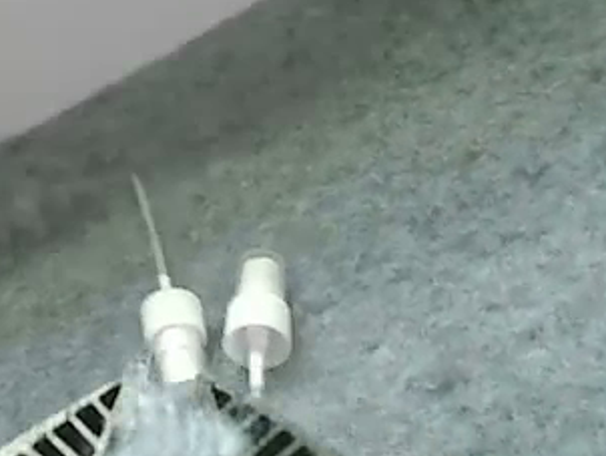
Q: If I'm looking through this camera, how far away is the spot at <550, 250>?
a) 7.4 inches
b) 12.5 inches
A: b) 12.5 inches
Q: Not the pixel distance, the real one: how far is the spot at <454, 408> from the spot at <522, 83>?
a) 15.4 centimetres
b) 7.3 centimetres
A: a) 15.4 centimetres
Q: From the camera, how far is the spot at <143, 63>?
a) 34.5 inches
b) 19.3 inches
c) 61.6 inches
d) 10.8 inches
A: b) 19.3 inches
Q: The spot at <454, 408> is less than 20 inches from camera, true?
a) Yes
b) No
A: a) Yes
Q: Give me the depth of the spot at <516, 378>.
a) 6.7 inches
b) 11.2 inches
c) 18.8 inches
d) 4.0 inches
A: b) 11.2 inches
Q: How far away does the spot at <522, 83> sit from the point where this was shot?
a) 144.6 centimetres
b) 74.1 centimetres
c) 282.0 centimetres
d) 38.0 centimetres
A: d) 38.0 centimetres
